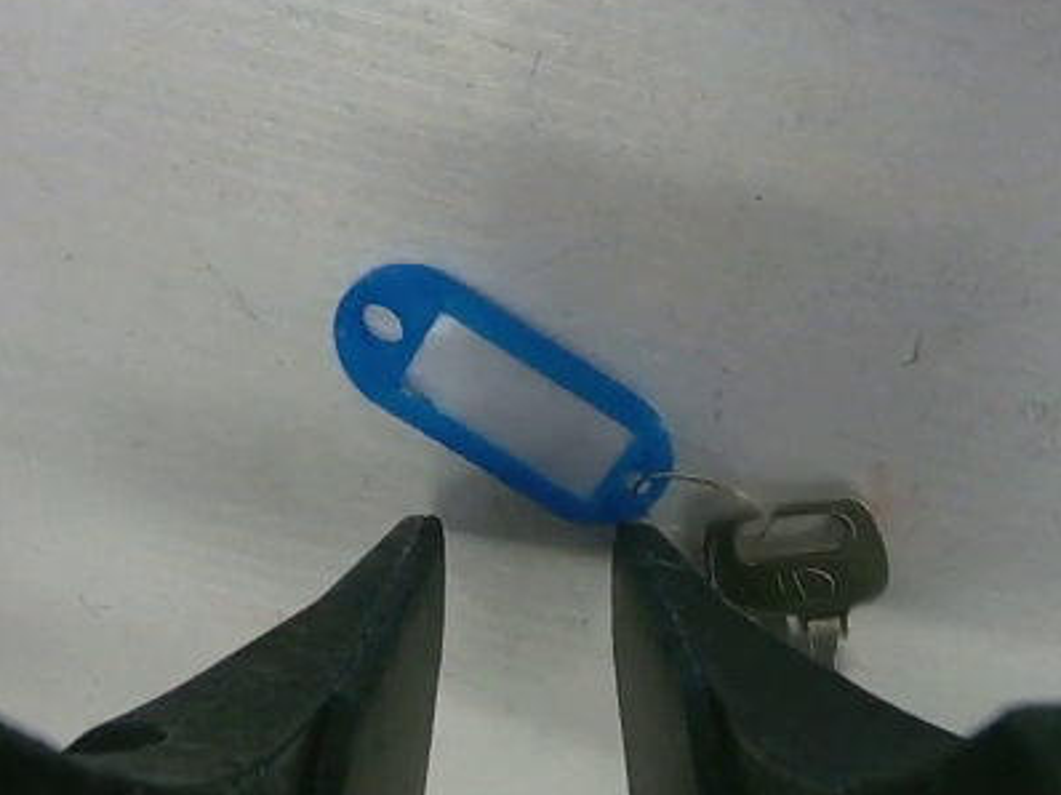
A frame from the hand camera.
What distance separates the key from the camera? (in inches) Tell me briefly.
Maybe 5.8 inches.
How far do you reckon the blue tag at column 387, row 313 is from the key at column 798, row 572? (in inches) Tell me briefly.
Just about 2.6 inches.
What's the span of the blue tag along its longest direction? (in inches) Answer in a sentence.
It measures roughly 2.0 inches.
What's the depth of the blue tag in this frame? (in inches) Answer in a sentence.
I'd estimate 5.5 inches.
